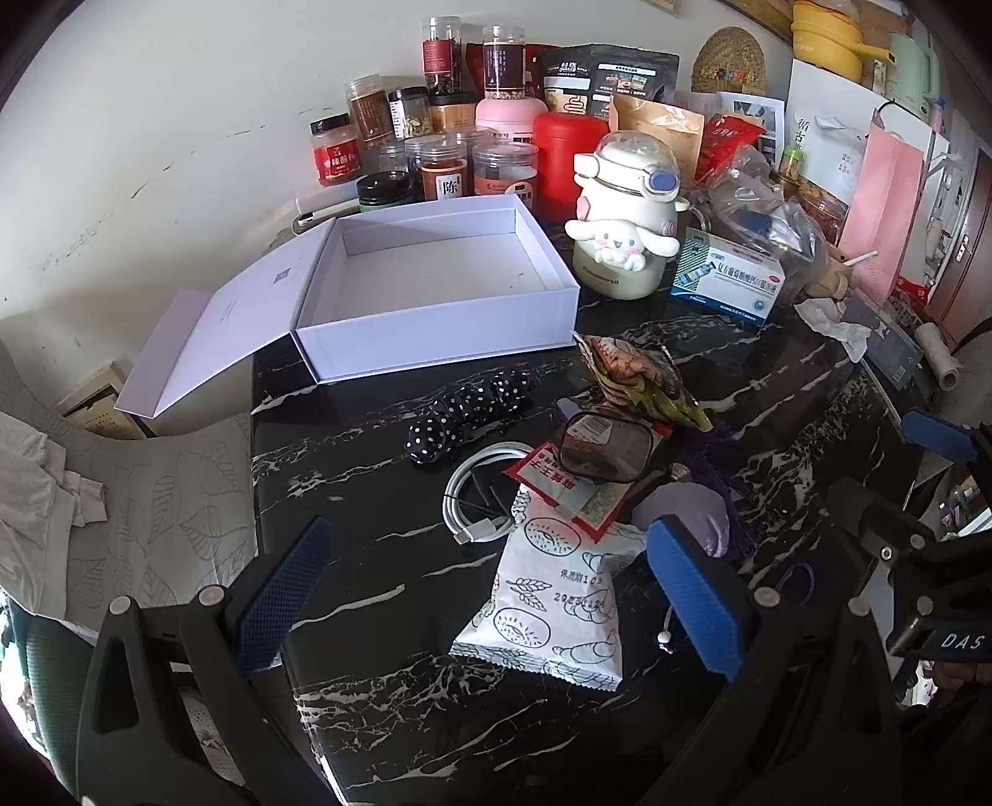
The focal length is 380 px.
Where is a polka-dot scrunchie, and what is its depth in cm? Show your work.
Location: (494, 398)
Endpoints: (405, 444), (531, 376)
Apparent span = √((531 - 405)² + (444 - 376)²) = 143 px
Physical span ≈ 10.1 cm
Distance = focal length · physical span / apparent span = 380 · 10.1 / 143 = 26.8 cm
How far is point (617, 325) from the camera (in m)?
0.347
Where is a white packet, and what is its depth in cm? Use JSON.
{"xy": [549, 614], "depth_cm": 15.7}
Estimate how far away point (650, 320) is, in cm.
35.3
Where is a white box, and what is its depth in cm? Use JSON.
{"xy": [446, 281], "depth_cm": 38.9}
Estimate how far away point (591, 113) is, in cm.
42.7
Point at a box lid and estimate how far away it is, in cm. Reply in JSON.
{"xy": [204, 331], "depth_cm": 34.8}
